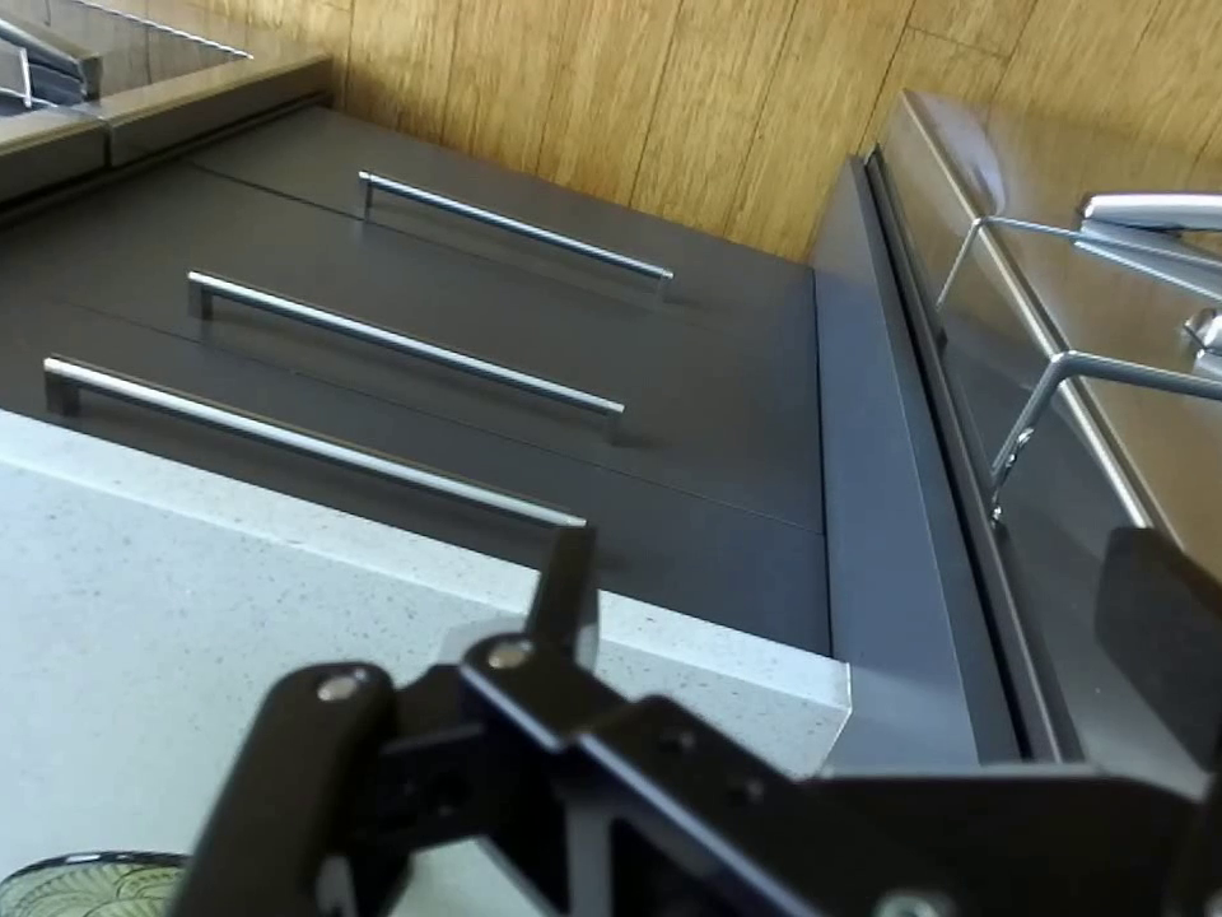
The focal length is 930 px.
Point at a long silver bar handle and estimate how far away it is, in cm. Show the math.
Pixel: (77, 377)
Edge pixels: (45, 381), (566, 512)
Size in the image = sqrt((566 - 45)^2 + (512 - 381)^2) = 537 px
True size: about 32.2 cm
Distance = focal length * true size / size in the image = 930 * 32.2 / 537 = 55.8 cm
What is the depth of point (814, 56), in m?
1.18
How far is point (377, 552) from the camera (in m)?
0.52
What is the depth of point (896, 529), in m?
0.54
